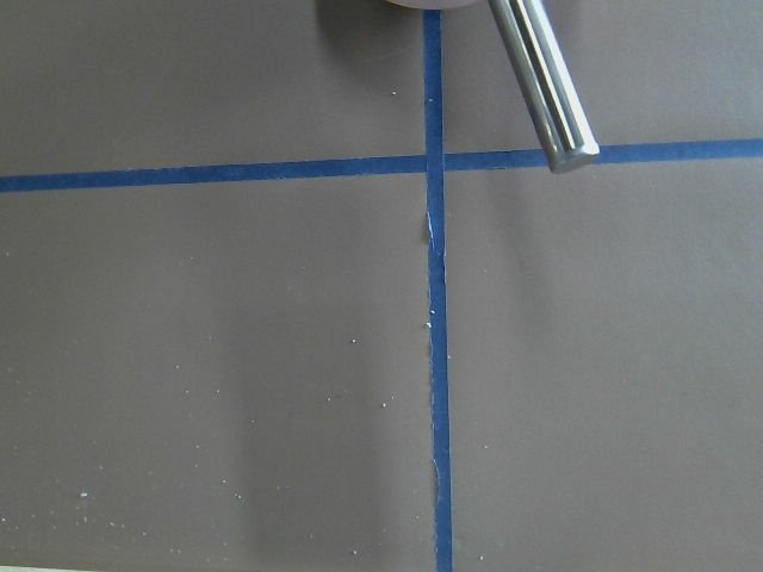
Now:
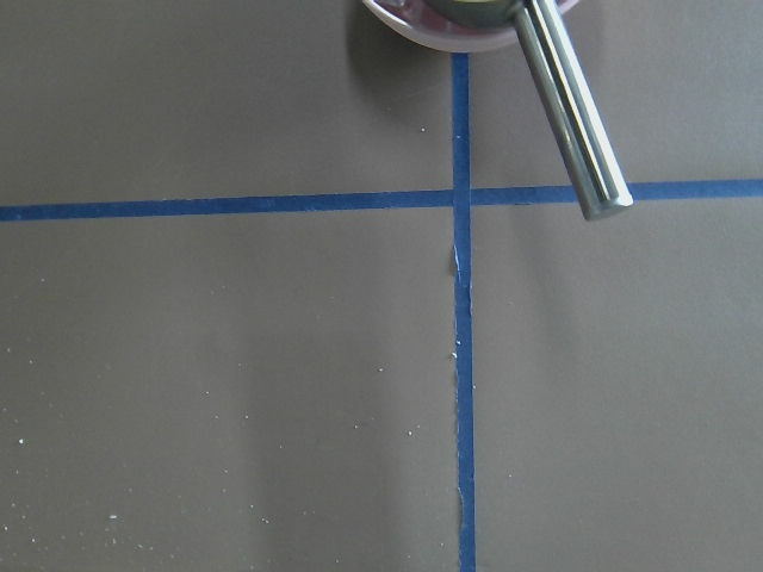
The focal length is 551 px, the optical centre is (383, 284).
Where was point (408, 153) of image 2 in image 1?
[379, 117]
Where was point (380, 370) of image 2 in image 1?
[354, 341]
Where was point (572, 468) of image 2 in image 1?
[550, 439]
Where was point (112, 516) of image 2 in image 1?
[83, 494]
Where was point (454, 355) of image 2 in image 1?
[429, 325]
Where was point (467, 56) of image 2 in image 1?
[439, 14]
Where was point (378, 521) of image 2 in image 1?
[353, 495]
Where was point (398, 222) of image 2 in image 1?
[370, 189]
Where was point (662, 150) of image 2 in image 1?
[639, 111]
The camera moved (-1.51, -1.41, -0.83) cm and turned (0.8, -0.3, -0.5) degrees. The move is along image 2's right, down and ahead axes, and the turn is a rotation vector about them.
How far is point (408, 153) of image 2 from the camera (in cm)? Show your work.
In image 1: (379, 117)
Lens distortion: small
Without the rotation = (379, 117) rotated by (-0.8, 0.3, 0.5) degrees = (383, 125)
Shift in y = 125 − 153 = -28 px
Pixels from centre = 125 − 284 = -159 px
Depth = (focal length × move down − pixels from centre × move ahead) ÷ shift = (551 × (-1.41) − (-159) × (-0.83)) ÷ (-28) = (-776.91 − 131.97) ÷ (-28) = -908.88 ÷ (-28) = 32.5 cm
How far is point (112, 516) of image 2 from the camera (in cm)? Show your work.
In image 1: (83, 494)
Lens distortion: small
Without the rotation = (83, 494) rotated by (-0.8, 0.3, 0.5) degrees = (83, 500)
Shift in x = 83 − 112 = -29 px
Pixels from centre = 83 − 383 = -300 px
Depth = (focal length × move right − pixels from centre × move ahead) ÷ shift = (551 × (-1.51) − (-300) × (-0.83)) ÷ (-29) = (-832.01 − 249) ÷ (-29) = -1081.01 ÷ (-29) = 37.3 cm
